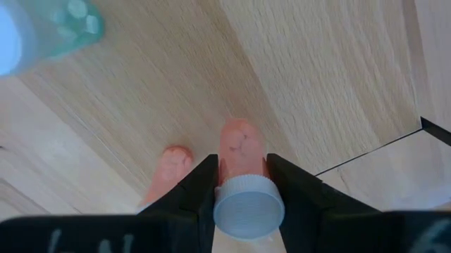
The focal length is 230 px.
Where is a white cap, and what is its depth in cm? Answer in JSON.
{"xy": [249, 207], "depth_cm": 7.7}
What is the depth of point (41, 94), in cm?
18.2
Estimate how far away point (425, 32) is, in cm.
17.0
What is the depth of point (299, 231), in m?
0.076
